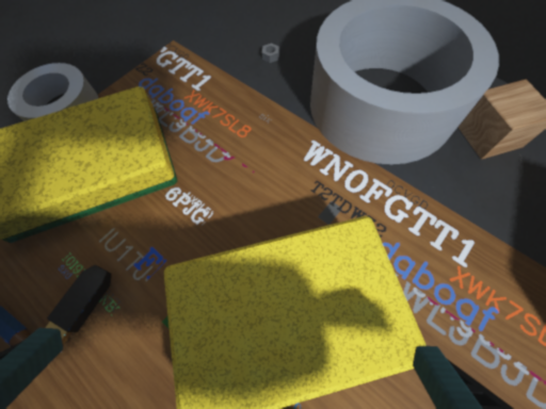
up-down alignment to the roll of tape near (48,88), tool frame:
3.6 inches up
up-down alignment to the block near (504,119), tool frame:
2.7 inches up
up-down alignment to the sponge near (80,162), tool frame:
1.7 inches up
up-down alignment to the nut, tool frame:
4.9 inches up
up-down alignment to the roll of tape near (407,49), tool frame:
4.7 inches up
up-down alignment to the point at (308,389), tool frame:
1.1 inches down
